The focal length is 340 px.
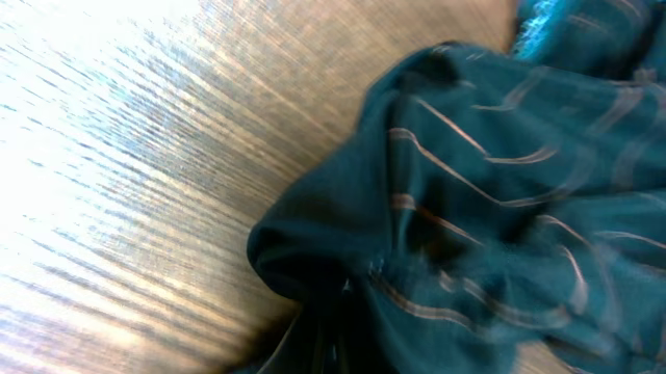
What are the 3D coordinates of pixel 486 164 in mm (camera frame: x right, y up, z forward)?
(55, 8, 121)

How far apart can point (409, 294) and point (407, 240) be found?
0.025 metres

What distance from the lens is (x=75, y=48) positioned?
3.09 inches

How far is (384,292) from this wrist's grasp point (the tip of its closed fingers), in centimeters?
3.3

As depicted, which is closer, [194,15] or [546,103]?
[194,15]

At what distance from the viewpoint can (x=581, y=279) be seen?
0.156m

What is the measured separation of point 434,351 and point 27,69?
0.159 m

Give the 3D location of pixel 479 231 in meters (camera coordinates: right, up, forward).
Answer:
(0.057, -0.017, 0.131)

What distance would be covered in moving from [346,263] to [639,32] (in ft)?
0.443

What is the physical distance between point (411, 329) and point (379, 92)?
0.090 metres

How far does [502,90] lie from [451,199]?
40 mm

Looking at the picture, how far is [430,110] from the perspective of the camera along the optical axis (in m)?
0.106

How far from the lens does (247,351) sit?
0.119 m

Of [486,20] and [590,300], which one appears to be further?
[590,300]

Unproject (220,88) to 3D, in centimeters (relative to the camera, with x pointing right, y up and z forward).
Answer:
(-3.1, 2.7, 9.1)

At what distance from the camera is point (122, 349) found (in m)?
0.105

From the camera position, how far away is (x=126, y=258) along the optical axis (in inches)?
3.80

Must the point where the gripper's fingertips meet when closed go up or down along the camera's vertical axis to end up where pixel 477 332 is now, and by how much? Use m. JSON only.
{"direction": "down", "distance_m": 0.030}

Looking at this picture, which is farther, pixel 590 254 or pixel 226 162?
pixel 590 254

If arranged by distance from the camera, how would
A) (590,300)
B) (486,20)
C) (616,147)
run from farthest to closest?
(590,300)
(616,147)
(486,20)

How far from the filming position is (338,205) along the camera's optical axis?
4.13 inches

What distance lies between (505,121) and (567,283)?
0.292 ft

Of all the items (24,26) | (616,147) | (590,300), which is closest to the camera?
(24,26)

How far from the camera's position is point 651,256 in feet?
0.552

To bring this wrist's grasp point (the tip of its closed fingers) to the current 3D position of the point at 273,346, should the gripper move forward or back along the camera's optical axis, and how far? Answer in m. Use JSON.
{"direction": "forward", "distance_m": 0.027}

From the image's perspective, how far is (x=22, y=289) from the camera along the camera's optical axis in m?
0.091

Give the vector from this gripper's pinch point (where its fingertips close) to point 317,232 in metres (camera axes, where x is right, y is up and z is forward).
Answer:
(-0.004, 0.020, 0.010)
